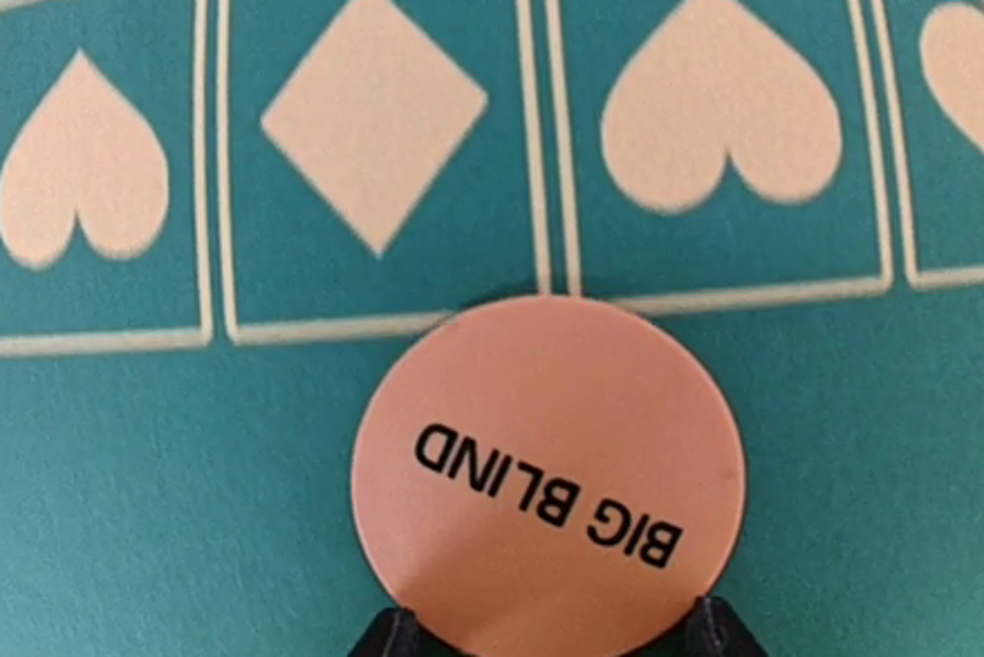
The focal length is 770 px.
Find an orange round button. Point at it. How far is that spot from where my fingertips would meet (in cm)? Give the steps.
Where the fingertips would meet: at (553, 639), depth ≈ 9.4 cm
Orange round button: at (550, 472), depth ≈ 9.1 cm
Forward = object depth − fingertip depth = 9.1 − 9.4 = -0.3 cm
Right of the fingertips ≈ 0.0 cm
Down from the fingertips ≈ -2.5 cm
Straight-line distance = √(forward² + right² + down²) = √((-0.3)² + 0.0² + (-2.5)²) = 2.5 cm
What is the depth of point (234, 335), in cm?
9.6
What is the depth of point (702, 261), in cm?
9.6
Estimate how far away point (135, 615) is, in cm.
9.5
